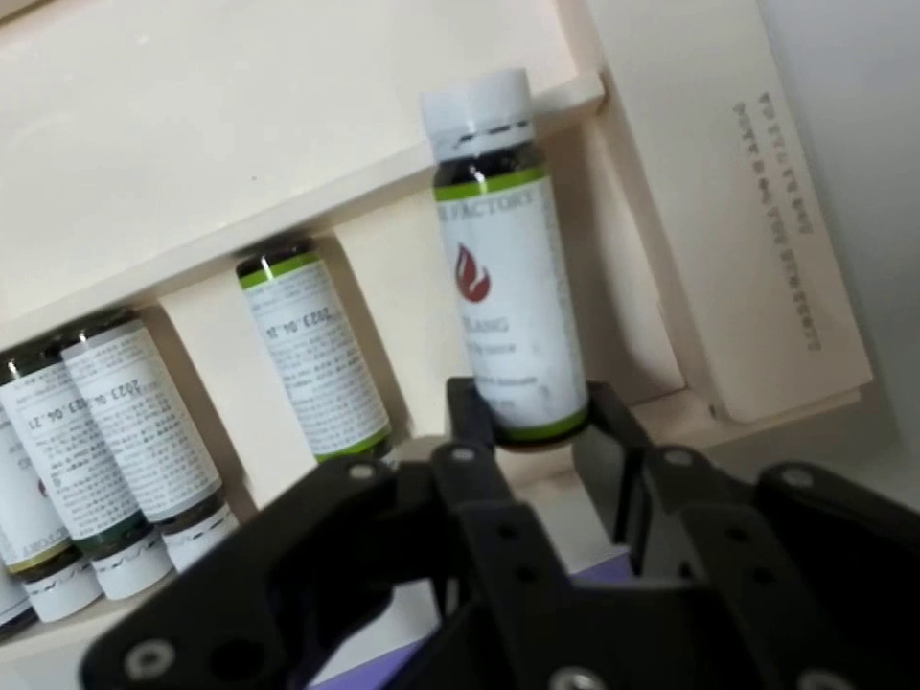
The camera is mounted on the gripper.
- the depth at the bottle seen at column 490, row 185?
- Around 0.140 m.
- Planning a pinch grasp on the bottle seen at column 490, row 185: how wide is it?
- Something like 0.023 m.
- Quick question, how long is the bottle seen at column 490, row 185?
- My estimate is 0.077 m.
